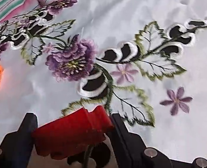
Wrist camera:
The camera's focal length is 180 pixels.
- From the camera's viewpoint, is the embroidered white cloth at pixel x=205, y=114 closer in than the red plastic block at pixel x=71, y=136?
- No
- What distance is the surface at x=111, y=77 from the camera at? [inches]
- 7.1 in
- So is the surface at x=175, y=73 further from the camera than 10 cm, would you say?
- Yes
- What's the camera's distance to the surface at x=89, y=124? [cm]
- 10.0 cm
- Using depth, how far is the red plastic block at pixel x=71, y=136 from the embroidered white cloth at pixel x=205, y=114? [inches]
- 4.4 in
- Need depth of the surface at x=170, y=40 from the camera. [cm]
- 19.5 cm
